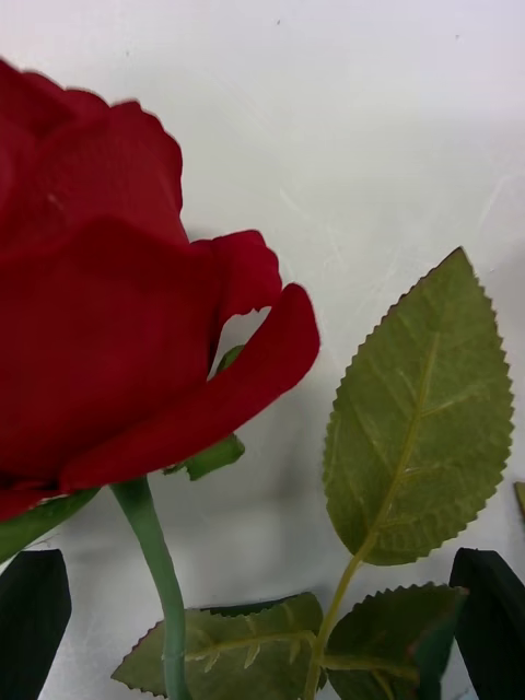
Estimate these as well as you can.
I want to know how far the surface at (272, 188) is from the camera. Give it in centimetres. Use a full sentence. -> The camera is separated from the surface at (272, 188) by 13 centimetres.
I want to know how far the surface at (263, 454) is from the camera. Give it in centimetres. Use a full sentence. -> The camera is separated from the surface at (263, 454) by 13 centimetres.
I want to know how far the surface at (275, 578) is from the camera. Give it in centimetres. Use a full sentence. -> The camera is separated from the surface at (275, 578) by 12 centimetres.
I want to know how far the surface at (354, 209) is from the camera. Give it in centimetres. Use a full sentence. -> The camera is separated from the surface at (354, 209) by 14 centimetres.
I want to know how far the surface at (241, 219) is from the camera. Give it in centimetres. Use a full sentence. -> The camera is separated from the surface at (241, 219) by 13 centimetres.
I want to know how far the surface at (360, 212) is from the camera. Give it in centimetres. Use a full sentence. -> The camera is separated from the surface at (360, 212) by 14 centimetres.
